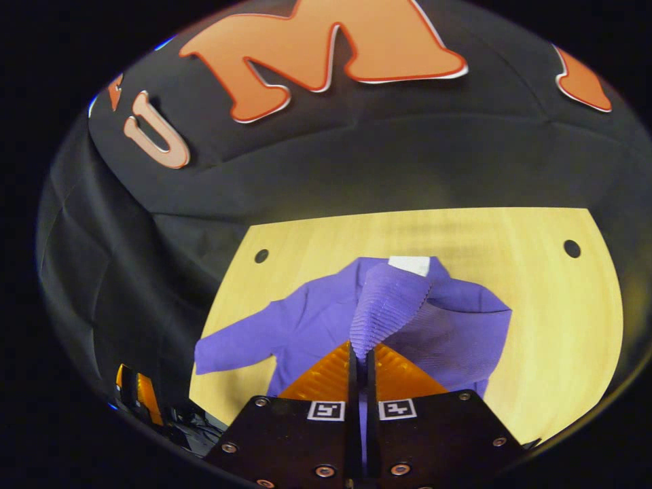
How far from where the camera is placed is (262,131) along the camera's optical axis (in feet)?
1.104

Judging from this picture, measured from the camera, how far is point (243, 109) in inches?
11.15

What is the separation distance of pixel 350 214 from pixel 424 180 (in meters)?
0.245

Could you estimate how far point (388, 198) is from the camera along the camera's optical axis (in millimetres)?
489

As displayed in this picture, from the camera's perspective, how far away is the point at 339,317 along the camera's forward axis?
0.408 m

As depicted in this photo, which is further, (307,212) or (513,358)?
(307,212)

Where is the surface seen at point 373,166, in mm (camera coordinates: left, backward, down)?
(-87, -389, -172)

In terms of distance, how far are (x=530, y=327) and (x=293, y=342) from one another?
0.472 metres

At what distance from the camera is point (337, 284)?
0.461 metres

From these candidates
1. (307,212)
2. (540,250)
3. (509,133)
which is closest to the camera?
(509,133)

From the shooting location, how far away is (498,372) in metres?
0.213

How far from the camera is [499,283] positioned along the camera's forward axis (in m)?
0.318

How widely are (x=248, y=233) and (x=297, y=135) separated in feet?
1.690

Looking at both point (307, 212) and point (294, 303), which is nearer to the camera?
point (294, 303)

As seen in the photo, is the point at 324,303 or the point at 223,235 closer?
the point at 324,303

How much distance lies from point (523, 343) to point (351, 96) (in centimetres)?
53.5

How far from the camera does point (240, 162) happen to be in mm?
431

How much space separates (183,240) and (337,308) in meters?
0.753

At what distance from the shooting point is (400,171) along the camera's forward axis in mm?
387

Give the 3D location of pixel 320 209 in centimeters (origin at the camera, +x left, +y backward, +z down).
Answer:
(1.5, -58.8, -10.8)

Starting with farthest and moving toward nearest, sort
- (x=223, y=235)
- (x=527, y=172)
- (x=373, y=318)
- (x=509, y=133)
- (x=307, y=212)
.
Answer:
1. (x=223, y=235)
2. (x=307, y=212)
3. (x=527, y=172)
4. (x=509, y=133)
5. (x=373, y=318)

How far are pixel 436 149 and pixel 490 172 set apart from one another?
13.0 cm

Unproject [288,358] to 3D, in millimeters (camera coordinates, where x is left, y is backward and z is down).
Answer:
(84, -391, 265)
